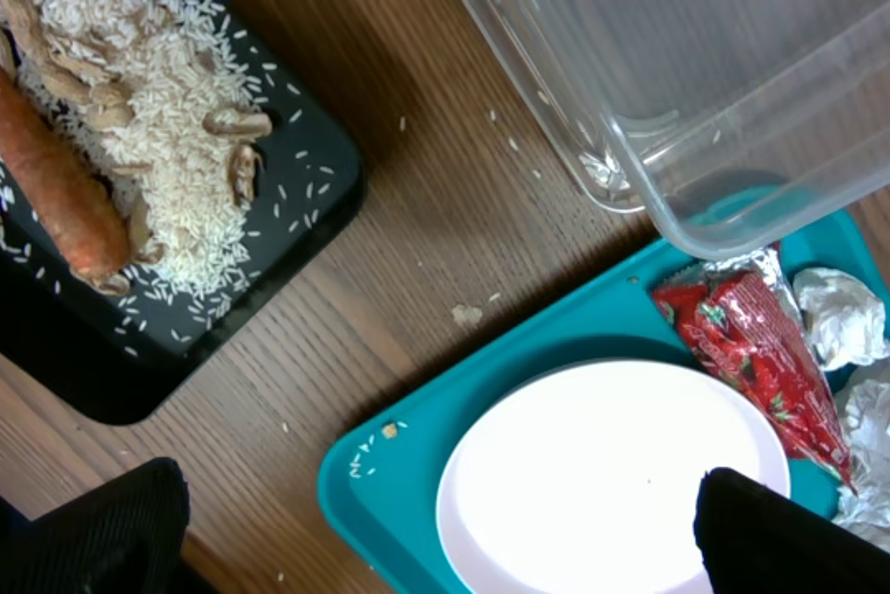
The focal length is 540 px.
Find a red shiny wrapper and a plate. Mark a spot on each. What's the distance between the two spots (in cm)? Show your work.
Red shiny wrapper: pixel (722, 307), depth ≈ 23.8 cm
Plate: pixel (579, 464), depth ≈ 29.6 cm
Offset across the image ≈ 10.1 cm
Depth offset = 29.6 − 23.8 = 5.8 cm
Distance = √(offset across the image² + depth offset²) = √(10.1² + 5.8²) = 11.6 cm
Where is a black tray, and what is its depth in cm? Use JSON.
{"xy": [48, 329], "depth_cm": 26.6}
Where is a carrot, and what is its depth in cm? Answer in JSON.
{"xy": [66, 195], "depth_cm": 22.4}
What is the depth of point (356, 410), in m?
0.296
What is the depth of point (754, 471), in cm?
28.6
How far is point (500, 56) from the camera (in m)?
0.222
